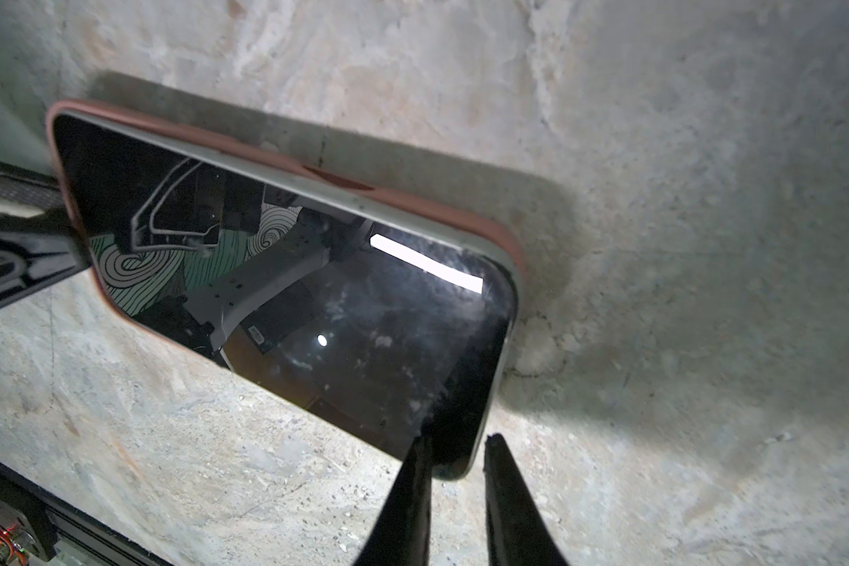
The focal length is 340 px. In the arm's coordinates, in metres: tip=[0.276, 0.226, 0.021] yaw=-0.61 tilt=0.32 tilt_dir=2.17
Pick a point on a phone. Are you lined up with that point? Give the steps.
Phone: at (341, 288)
Where the gripper would land: (453, 453)
Error right in the image ~ -0.031 m
Error up in the image ~ 0.041 m
Image right, in the arm's axes = (cos(yaw), sin(yaw)) = (cos(-0.61), sin(-0.61)) = (0.820, -0.573)
Image up, in the arm's axes = (-sin(yaw), cos(yaw)) = (0.573, 0.820)
Move = error right * image right + error up * image up = -0.031 * (0.820, -0.573) + 0.041 * (0.573, 0.820) = (-0.002, 0.051) m
Target = tip + move = (0.276, 0.226) + (-0.002, 0.051) = (0.274, 0.277) m
Length of the move = sqrt((-0.002)**2 + 0.051**2) = 0.051 m
Lined up (within 0.02 m)? 0.051 >= 0.02, so no
